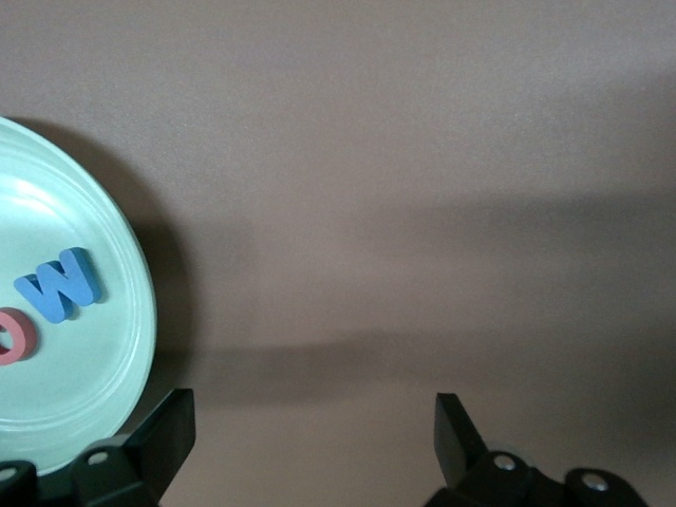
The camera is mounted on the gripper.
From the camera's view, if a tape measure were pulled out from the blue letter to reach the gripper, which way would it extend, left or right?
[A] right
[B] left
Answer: A
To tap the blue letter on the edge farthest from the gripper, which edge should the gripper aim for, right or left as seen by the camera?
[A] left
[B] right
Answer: A
